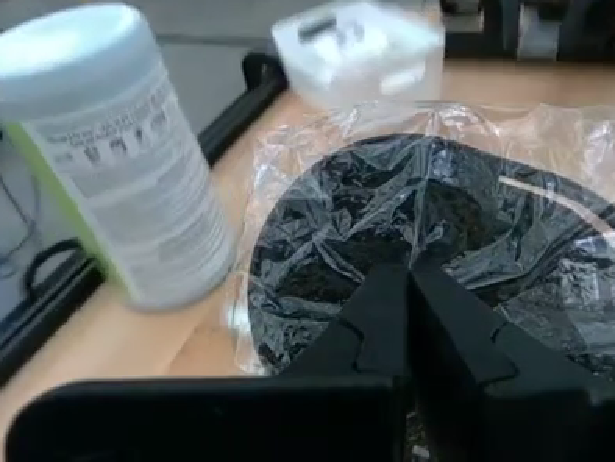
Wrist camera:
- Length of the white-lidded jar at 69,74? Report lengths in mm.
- The maximum extent of the white-lidded jar at 69,74 is roughly 229 mm.
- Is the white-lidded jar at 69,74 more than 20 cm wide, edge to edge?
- No
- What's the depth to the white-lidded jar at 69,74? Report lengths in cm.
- Measured from the camera, the white-lidded jar at 69,74 is 28.0 cm away.
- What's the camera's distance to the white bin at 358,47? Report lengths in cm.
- The depth of the white bin at 358,47 is 58.5 cm.
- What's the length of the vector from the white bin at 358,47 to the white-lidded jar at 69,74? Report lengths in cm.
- A straight line from the white bin at 358,47 to the white-lidded jar at 69,74 would be 35.8 cm long.
